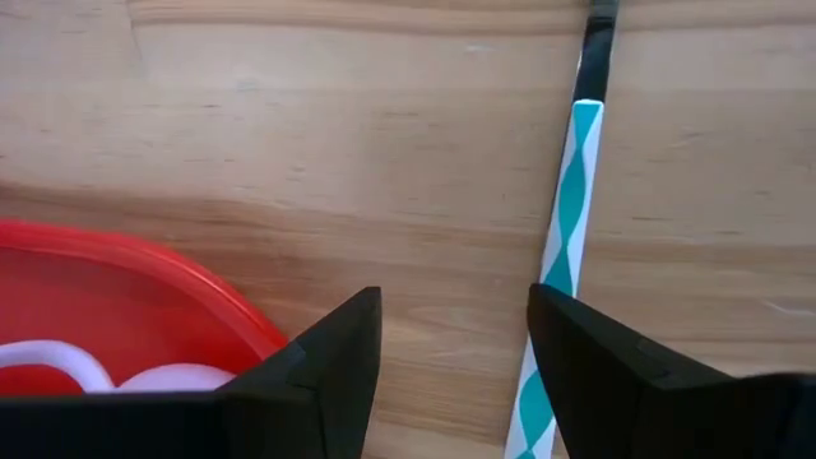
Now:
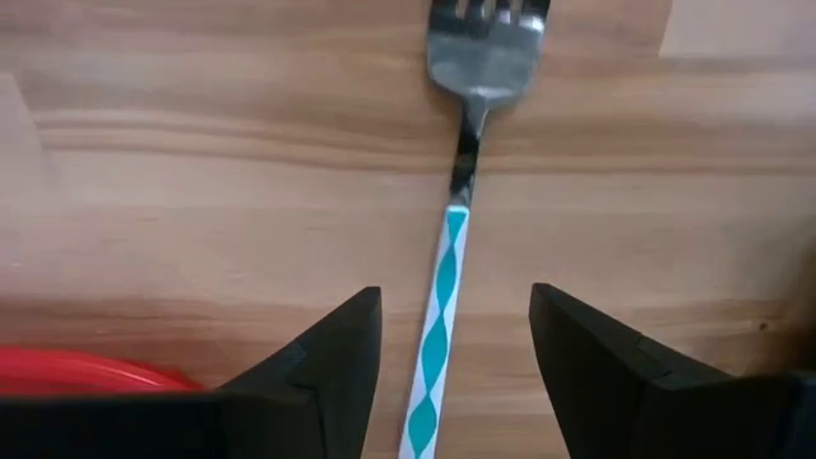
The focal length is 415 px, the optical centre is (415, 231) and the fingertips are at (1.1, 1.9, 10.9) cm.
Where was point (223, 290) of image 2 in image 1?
[286, 190]
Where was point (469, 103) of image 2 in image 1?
out of view
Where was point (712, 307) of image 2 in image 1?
out of view
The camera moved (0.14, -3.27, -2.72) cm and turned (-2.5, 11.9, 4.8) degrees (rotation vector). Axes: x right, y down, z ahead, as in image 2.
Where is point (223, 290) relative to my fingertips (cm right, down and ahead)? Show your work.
In image 1: (286, 190)
Lens distortion: small
Without the rotation = (286, 190) rotated by (2.5, -11.9, -4.8) degrees = (178, 183)
Disparity in y = 183 - 290 = -107 px
Pixels from centre = 183 - 231 = -48 px
Depth = (focal length * move down - pixels from centre * move ahead) / disparity = (415 * (-3.27) - (-48) * (-2.72)) / (-107) = (-1357.05 - 130.56) / (-107) = -1487.61 / (-107) = 13.9 cm
Right of the camera = (x - centre x) * depth / focal length = (223 - 415) * 13.9 / 415 = -6.4 cm
Down from the camera = (y - centre y) * depth / focal length = (290 - 231) * 13.9 / 415 = 2.0 cm
From the fingertips = (right, down, depth) - fingertips = (-6.4, 2.0, 13.9) - (1.1, 1.9, 10.9) = (-7.5, 0.1, 3.0) cm
If I closed now, would that point be between the fingertips? no
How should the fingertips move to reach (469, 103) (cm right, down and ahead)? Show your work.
In image 1: out of view, so can't triangulate
Depth by eye ~ 10.9 cm
Right of the camera = (x - centre x) * depth / focal length = (469 - 415) * 10.9 / 415 = 1.4 cm
Down from the camera = (y - centre y) * depth / focal length = (103 - 231) * 10.9 / 415 = -3.4 cm
From the fingertips = (right, down, depth) - fingertips = (1.4, -3.4, 10.9) - (1.1, 1.9, 10.9) = (0.3, -5.3, 0.0) cm
If I closed now, would that point be between the fingertips? no
